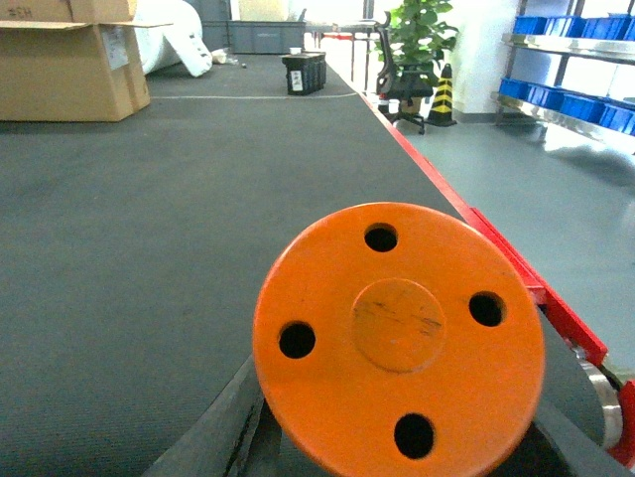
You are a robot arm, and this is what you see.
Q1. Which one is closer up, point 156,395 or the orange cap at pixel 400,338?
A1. The orange cap at pixel 400,338.

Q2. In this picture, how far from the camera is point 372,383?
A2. 2.5 in.

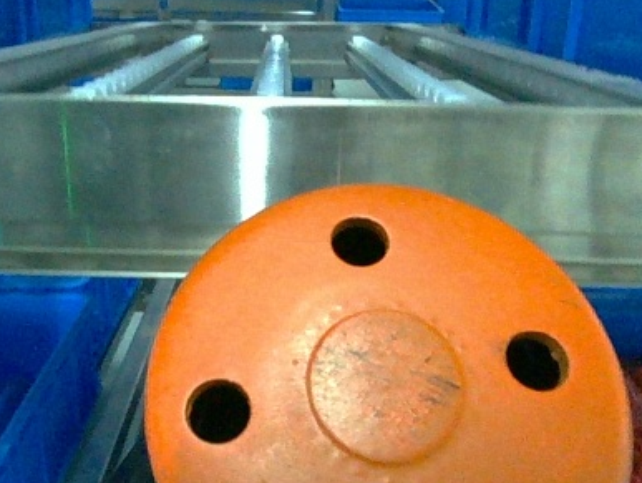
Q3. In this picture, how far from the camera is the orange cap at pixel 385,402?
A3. 2.5 in.

